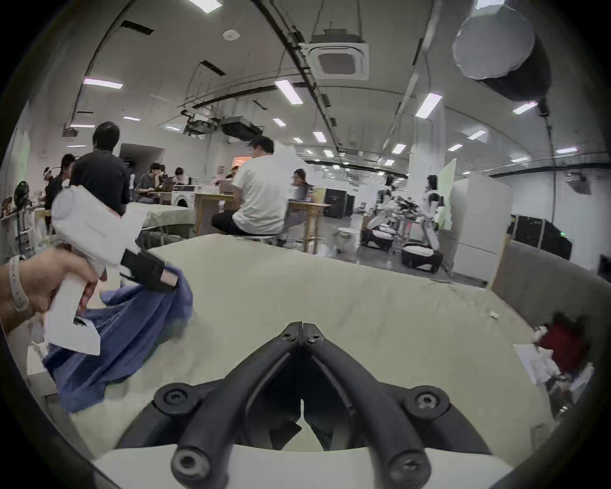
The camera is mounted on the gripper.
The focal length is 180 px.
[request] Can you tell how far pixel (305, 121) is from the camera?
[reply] I'd estimate 6.54m.
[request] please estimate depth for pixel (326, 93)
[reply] 5.18m from the camera.
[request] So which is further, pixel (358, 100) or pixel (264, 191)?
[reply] Pixel (358, 100) is deeper.
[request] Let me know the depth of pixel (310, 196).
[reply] About 2.31m.
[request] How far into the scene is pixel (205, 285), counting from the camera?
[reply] Its depth is about 0.55m.
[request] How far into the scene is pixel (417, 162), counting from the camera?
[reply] Close to 4.64m.
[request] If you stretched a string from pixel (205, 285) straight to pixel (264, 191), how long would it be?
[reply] 0.93m or so.
